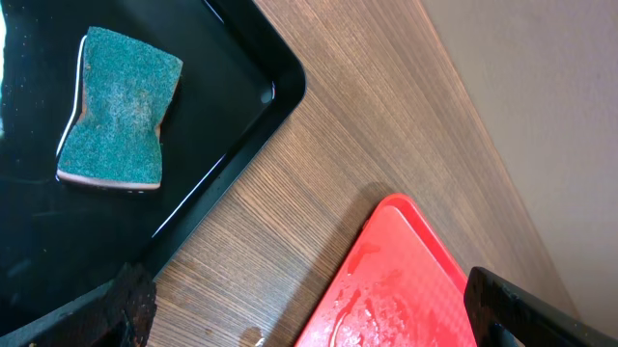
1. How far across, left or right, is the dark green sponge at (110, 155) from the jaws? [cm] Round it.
Close to 12 cm to the left.
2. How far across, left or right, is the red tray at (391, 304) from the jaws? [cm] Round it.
Close to 10 cm to the right.
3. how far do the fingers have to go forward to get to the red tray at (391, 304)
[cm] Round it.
Around 20 cm to go.
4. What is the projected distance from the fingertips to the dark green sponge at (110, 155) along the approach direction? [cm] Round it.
10 cm in the pointing direction.
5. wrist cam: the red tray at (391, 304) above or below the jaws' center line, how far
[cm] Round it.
Move 23 cm down.
